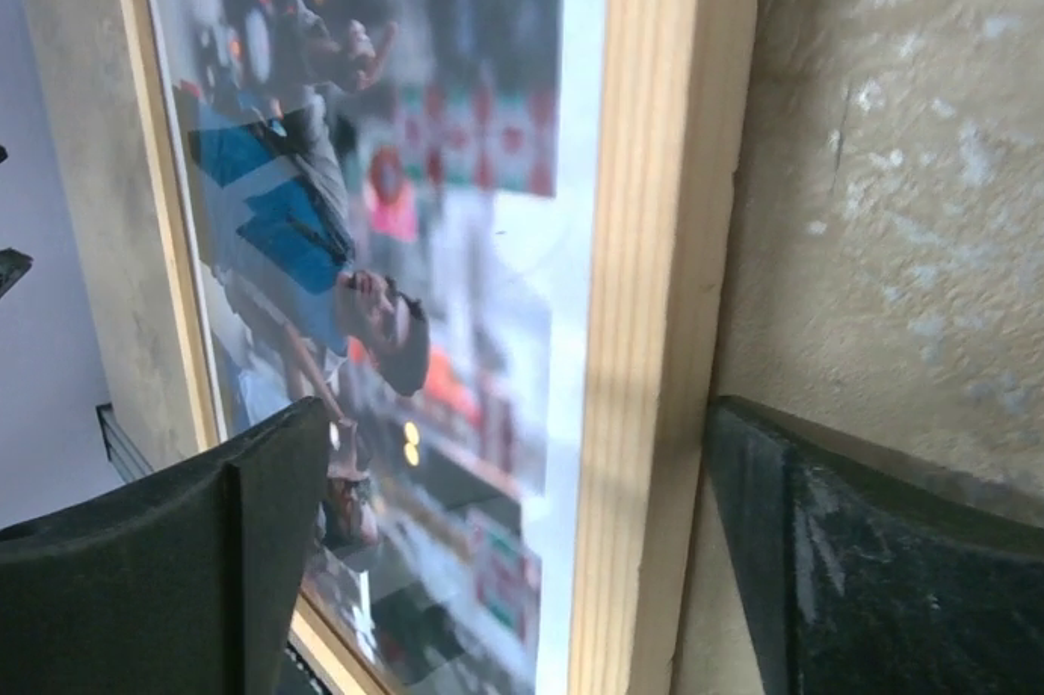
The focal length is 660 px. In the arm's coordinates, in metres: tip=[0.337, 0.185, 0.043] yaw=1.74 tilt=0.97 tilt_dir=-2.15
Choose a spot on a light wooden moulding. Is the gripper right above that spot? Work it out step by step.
Light wooden moulding: pixel (680, 14)
Where the gripper would land: (573, 390)
Error right in the image ~ 0.027 m
Error up in the image ~ 0.081 m
Image right, in the arm's axes = (cos(yaw), sin(yaw)) = (cos(1.74), sin(1.74)) = (-0.168, 0.986)
Image up, in the arm's axes = (-sin(yaw), cos(yaw)) = (-0.986, -0.168)
Move = error right * image right + error up * image up = 0.027 * (-0.168, 0.986) + 0.081 * (-0.986, -0.168) = (-0.084, 0.013) m
Target = tip + move = (0.337, 0.185) + (-0.084, 0.013) = (0.253, 0.198) m
Length of the move = sqrt((-0.084)**2 + 0.013**2) = 0.085 m
Lined up (within 0.02 m)? 0.085 >= 0.02, so no
